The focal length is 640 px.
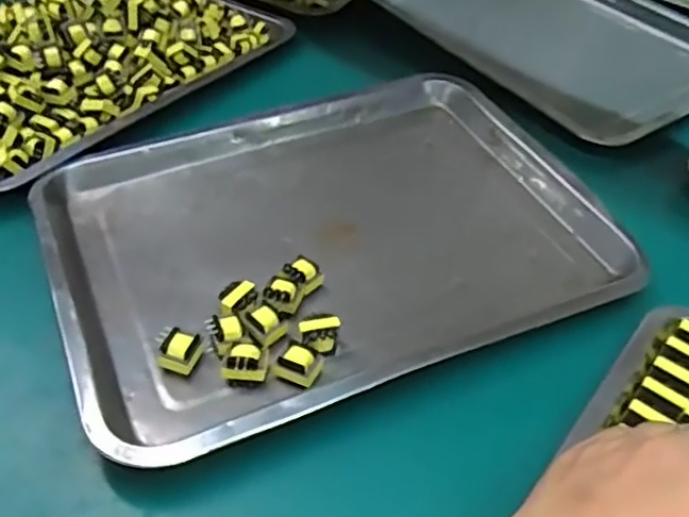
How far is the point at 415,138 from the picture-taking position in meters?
0.568

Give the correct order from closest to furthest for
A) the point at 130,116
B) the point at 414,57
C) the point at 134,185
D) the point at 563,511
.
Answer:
1. the point at 563,511
2. the point at 134,185
3. the point at 130,116
4. the point at 414,57

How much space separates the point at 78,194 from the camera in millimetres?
483

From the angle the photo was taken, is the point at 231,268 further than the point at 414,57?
No

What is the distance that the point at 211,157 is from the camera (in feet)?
1.742

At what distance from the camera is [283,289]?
16.15 inches

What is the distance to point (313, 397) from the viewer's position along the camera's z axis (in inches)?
13.69

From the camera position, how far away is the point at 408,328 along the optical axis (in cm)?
42.1

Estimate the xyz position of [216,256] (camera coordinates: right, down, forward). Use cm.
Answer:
(-9.2, -0.1, 46.0)

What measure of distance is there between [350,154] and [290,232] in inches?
4.27

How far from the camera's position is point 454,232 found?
1.598 feet

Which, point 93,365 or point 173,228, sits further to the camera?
point 173,228

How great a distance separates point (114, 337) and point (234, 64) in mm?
360

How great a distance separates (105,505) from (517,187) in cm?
37.5

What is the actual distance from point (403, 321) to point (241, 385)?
116mm

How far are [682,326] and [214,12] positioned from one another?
1.738ft

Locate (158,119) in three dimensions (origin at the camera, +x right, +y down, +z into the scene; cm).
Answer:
(-16.4, -12.2, 56.5)

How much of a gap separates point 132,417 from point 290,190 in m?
0.226

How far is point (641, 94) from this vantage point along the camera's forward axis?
0.692 m

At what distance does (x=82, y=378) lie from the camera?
1.122 ft

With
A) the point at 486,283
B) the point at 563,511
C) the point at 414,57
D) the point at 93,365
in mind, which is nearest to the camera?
the point at 563,511

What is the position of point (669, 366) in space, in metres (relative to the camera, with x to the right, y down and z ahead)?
(0.190, 0.063, 0.374)
